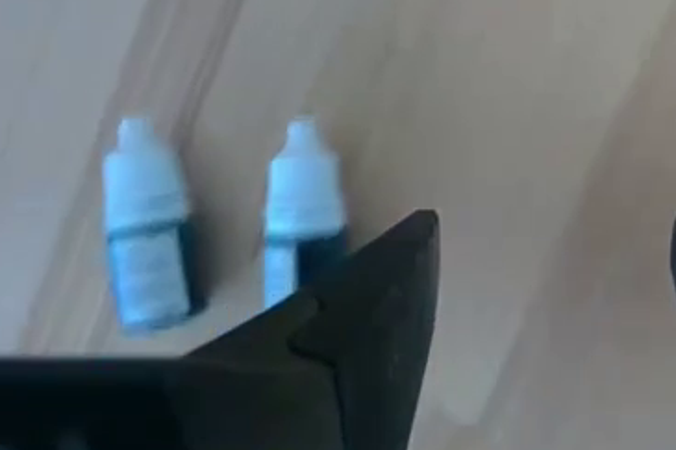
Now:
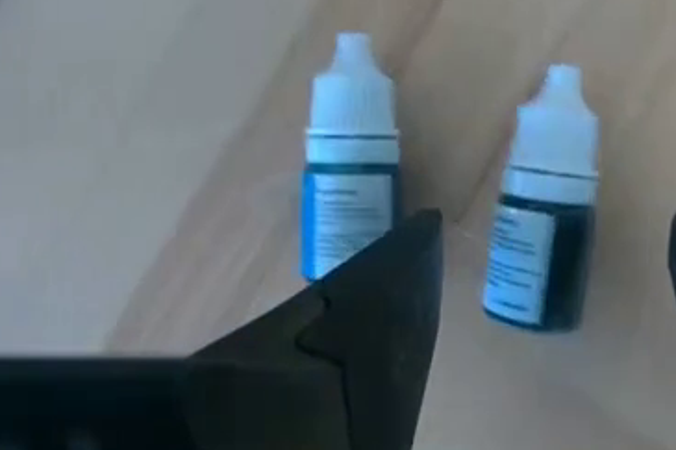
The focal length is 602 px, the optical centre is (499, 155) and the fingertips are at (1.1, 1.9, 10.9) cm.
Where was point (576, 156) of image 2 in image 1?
[319, 194]
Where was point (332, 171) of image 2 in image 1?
[126, 235]
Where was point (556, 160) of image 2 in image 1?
[302, 200]
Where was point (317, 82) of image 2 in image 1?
[106, 163]
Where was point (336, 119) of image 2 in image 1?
[124, 192]
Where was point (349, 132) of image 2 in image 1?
[136, 201]
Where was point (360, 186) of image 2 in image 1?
[151, 243]
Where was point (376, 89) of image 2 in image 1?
[161, 160]
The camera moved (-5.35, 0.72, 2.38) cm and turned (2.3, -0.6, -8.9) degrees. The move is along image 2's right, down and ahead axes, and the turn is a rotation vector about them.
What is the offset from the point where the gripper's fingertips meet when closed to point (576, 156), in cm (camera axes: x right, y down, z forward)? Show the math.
Same point in image 1: (319, 194)
Lens distortion: small
With the camera's turn undone = (319, 194) rotated by (-2.3, 0.6, 8.9) degrees = (320, 190)
Parallax in x = 320 - 576 = -256 px
Pixels from centre = 320 - 499 = -179 px
Depth = (focal length * move right - pixels from centre * move ahead) / parallax = (602 * (-5.35) - (-179) * 2.38) / (-256) = (-3220.7 - (-426.02)) / (-256) = -2794.68 / (-256) = 10.9 cm
Right of the camera = (x - centre x) * depth / focal length = (576 - 499) * 10.9 / 602 = 1.4 cm
Down from the camera = (y - centre y) * depth / focal length = (156 - 155) * 10.9 / 602 = 0.0 cm
Offset = (right, down, depth) - fingertips = (1.4, 0.0, 10.9) - (1.1, 1.9, 10.9) = (0.3, -1.9, 0.0) cm
Between the fingers? maybe
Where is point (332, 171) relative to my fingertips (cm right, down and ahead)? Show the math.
Same point in image 1: (126, 235)
Lens distortion: small
With the camera's turn undone = (126, 235) rotated by (-2.3, 0.6, 8.9) degrees = (123, 201)
Parallax in x = 123 - 332 = -209 px
Pixels from centre = 123 - 499 = -376 px
Depth = (focal length * move right - pixels from centre * move ahead) / parallax = (602 * (-5.35) - (-376) * 2.38) / (-209) = (-3220.7 - (-894.88)) / (-209) = -2325.82 / (-209) = 11.1 cm
Right of the camera = (x - centre x) * depth / focal length = (332 - 499) * 11.1 / 602 = -3.1 cm
Down from the camera = (y - centre y) * depth / focal length = (171 - 155) * 11.1 / 602 = 0.3 cm
Offset = (right, down, depth) - fingertips = (-3.1, 0.3, 11.1) - (1.1, 1.9, 10.9) = (-4.2, -1.6, 0.2) cm
Between the fingers? maybe
